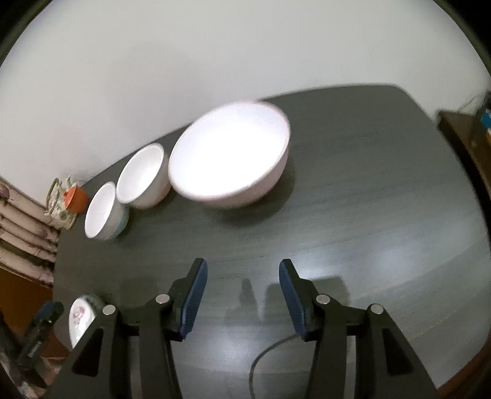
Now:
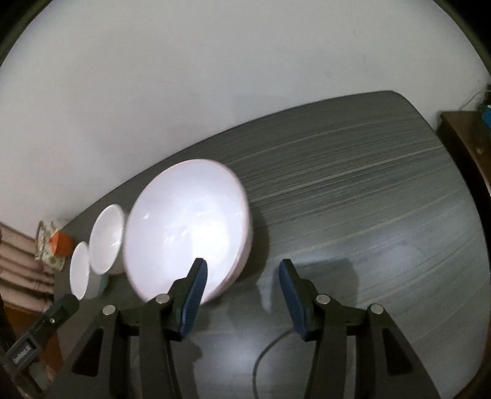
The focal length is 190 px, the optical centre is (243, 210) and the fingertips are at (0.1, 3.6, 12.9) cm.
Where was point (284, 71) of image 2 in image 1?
[301, 58]
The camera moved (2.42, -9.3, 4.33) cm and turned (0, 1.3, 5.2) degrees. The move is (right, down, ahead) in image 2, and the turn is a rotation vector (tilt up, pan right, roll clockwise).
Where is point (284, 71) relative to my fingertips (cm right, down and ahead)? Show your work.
In image 1: (301, 58)
Lens distortion: too large to triangulate
Depth by eye ~ 22.0 cm
Right of the camera ~ 6.1 cm
Down from the camera ~ -20.7 cm
Offset = (right, down, depth) - fingertips = (6.1, -20.7, 22.0) - (0.1, 3.6, 12.9) = (6.0, -24.3, 9.1) cm
Between the fingers? no
